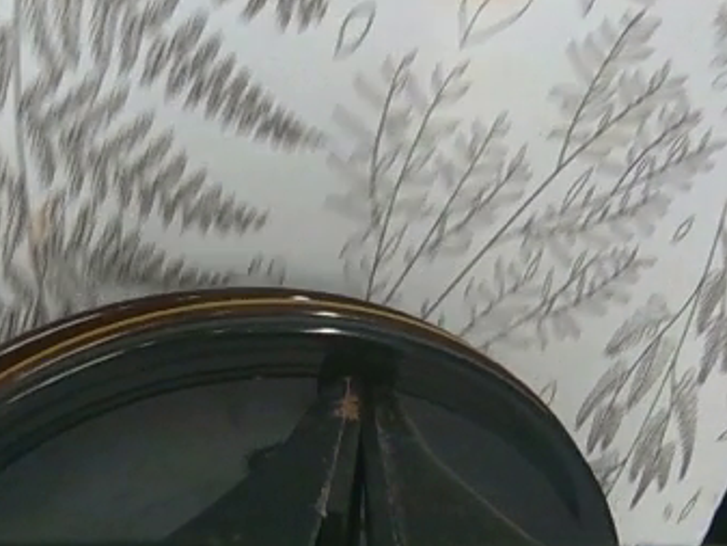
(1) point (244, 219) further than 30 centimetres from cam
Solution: Nope.
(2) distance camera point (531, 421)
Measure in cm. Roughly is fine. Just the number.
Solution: 17
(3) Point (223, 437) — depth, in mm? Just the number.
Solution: 157
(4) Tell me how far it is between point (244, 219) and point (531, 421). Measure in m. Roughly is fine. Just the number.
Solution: 0.07
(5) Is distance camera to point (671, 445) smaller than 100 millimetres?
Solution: Nope.
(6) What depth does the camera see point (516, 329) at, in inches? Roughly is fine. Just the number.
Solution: 7
